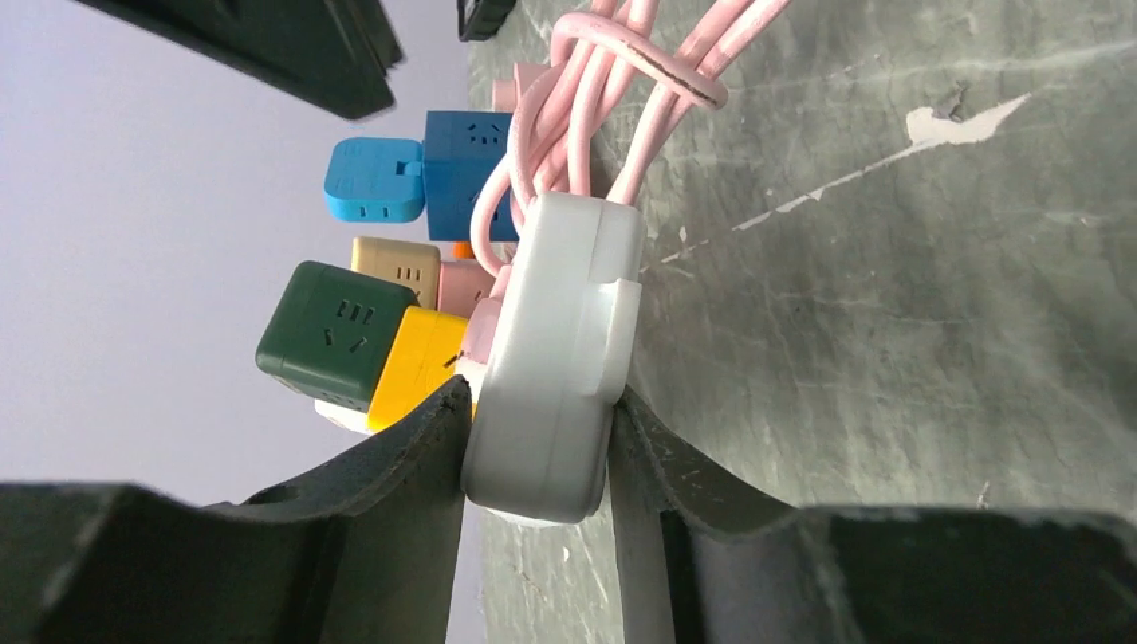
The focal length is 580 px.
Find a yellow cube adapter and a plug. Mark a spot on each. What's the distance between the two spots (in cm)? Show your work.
Yellow cube adapter: pixel (424, 356), depth ≈ 24.7 cm
Plug: pixel (337, 315), depth ≈ 26.0 cm
Difference across the image ≈ 4.6 cm
Depth difference = 26.0 - 24.7 = 1.3 cm
Straight-line distance = √(difference across the image² + depth difference²) = √(4.6² + 1.3²) = 4.8 cm
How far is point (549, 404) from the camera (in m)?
0.126
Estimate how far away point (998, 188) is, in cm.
14.6
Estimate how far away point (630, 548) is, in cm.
9.9
